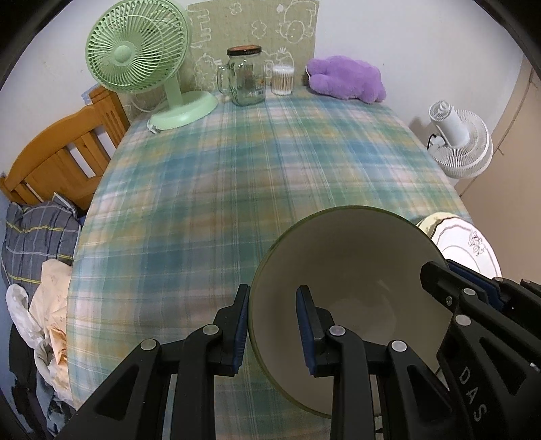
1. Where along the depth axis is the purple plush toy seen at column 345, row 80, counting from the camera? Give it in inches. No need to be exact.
15 inches.
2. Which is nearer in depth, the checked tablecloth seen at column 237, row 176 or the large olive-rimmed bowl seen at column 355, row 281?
The large olive-rimmed bowl.
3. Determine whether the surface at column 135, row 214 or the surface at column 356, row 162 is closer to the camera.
The surface at column 135, row 214.
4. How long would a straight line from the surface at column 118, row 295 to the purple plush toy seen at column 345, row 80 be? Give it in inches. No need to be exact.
24 inches.
